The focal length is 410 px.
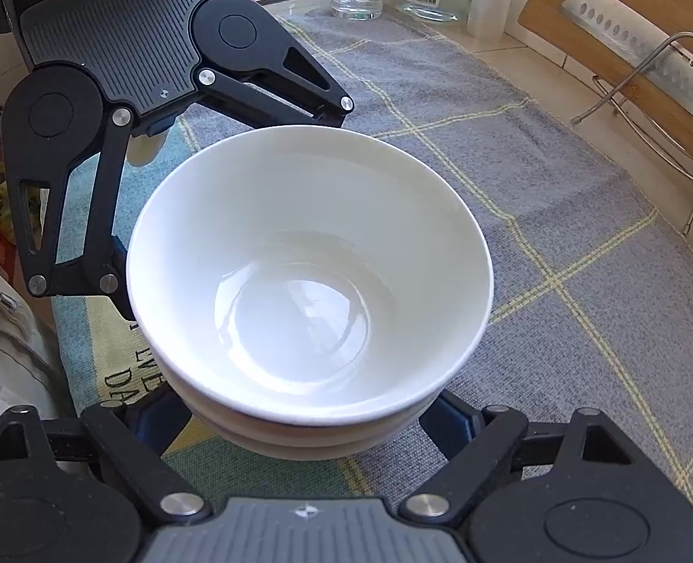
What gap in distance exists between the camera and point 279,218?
0.152m

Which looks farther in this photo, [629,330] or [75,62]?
[629,330]

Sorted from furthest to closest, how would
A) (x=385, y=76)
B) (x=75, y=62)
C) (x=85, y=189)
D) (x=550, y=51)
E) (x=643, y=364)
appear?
1. (x=550, y=51)
2. (x=385, y=76)
3. (x=85, y=189)
4. (x=643, y=364)
5. (x=75, y=62)

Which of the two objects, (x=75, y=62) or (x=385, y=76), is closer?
(x=75, y=62)

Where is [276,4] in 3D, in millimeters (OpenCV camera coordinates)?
(-87, -384, 478)

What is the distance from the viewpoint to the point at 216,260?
0.140 m

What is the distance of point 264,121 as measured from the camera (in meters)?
0.171

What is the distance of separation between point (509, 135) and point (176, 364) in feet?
1.049

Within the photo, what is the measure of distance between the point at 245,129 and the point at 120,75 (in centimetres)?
17.1

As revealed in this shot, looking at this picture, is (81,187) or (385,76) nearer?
(81,187)

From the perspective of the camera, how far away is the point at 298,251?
0.157 metres

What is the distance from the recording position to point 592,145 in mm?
323

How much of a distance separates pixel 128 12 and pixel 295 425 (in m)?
0.165

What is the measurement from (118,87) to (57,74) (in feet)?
0.086

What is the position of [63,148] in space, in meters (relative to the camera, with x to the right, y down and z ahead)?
(-0.102, -0.050, 0.121)

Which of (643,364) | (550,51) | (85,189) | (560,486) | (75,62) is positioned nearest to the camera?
(560,486)

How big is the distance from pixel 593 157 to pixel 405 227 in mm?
276

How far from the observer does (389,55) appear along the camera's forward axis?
0.377m

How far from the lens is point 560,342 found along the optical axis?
0.212 m

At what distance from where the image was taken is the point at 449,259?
5.12 inches

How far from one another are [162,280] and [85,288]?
5.1 centimetres

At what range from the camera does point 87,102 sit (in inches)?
4.90

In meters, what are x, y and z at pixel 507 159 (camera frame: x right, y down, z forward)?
(0.126, -0.094, 0.297)
